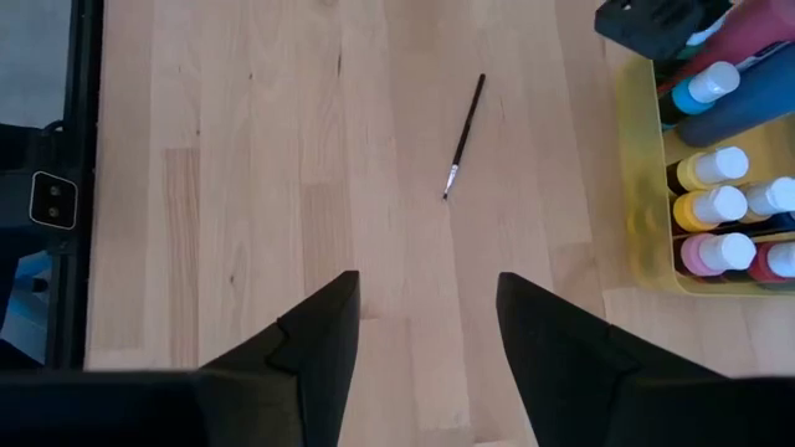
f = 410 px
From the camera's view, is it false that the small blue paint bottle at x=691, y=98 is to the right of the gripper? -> no
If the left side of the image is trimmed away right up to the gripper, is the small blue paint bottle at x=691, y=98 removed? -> no
